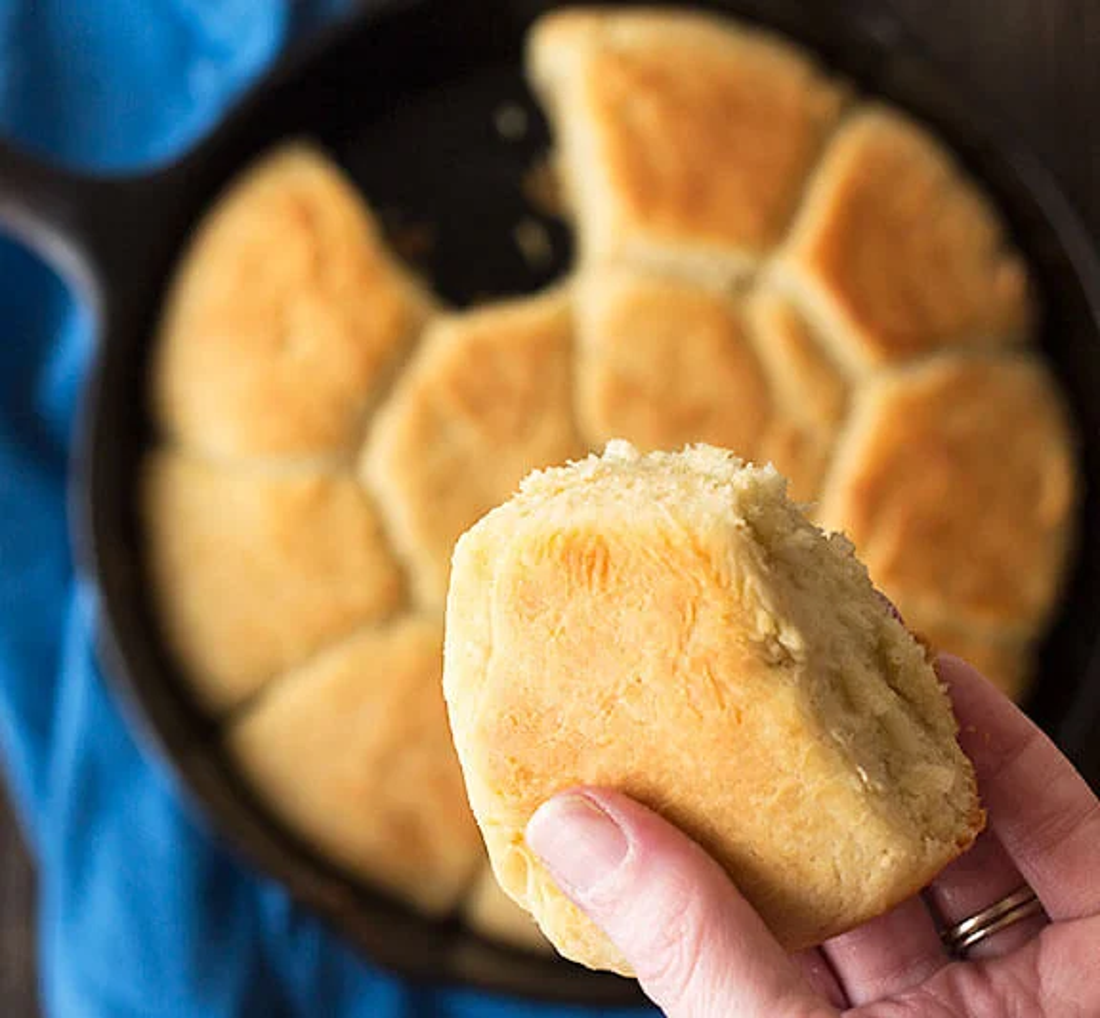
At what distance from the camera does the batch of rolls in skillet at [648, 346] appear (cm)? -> 50.8 centimetres
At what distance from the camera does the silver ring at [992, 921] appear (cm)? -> 40.4 centimetres
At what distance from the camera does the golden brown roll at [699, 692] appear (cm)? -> 33.2 centimetres
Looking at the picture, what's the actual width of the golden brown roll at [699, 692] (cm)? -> 7.1 centimetres
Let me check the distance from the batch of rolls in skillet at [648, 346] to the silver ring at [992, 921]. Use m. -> 0.160 metres
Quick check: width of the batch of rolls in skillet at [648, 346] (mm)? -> 202 millimetres
